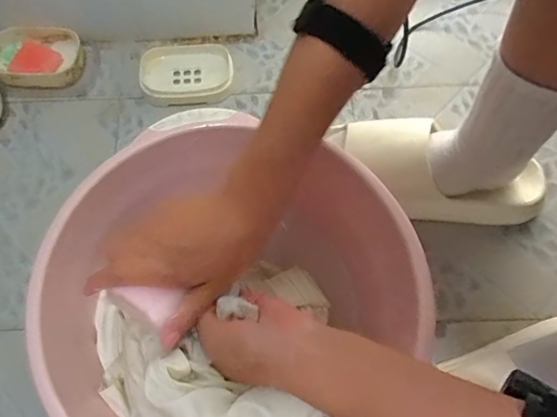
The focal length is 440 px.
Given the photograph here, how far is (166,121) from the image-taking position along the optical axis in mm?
390

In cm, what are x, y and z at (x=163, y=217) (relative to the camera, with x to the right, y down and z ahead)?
(-9.0, 0.7, 33.3)

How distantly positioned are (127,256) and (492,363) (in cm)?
31.6

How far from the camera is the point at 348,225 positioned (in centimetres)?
43.3

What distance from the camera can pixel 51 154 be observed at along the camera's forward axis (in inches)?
20.50

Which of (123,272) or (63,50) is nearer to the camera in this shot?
(123,272)

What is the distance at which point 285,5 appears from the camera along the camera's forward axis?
2.203 feet

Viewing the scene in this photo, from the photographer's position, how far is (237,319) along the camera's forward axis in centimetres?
31.9

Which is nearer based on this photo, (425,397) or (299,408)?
(425,397)

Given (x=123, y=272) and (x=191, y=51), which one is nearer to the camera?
(x=123, y=272)

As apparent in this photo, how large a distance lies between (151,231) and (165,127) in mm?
109

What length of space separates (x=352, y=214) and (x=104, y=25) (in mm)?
403

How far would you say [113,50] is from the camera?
60.6 centimetres

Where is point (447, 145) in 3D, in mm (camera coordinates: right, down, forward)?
(161, -60, 450)

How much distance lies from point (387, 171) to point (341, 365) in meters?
0.230

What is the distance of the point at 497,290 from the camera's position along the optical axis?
0.501m

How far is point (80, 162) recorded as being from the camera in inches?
20.60

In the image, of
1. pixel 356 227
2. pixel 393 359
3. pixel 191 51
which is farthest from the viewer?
pixel 191 51

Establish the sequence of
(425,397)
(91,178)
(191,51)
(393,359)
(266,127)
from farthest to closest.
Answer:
1. (191,51)
2. (91,178)
3. (266,127)
4. (393,359)
5. (425,397)

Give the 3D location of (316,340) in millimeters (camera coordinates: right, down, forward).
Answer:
(25, 90, 298)

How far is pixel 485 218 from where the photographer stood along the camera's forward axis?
0.512m

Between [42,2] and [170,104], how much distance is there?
20.7 cm

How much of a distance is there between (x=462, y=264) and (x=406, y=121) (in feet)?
0.553
